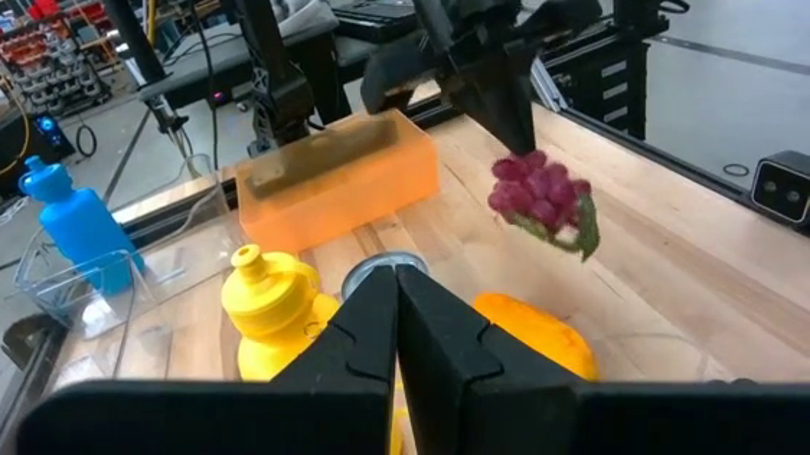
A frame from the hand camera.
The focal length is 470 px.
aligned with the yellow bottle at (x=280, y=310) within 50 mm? no
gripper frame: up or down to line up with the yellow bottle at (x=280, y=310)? Down.
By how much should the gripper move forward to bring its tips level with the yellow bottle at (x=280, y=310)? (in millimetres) 112 mm forward.
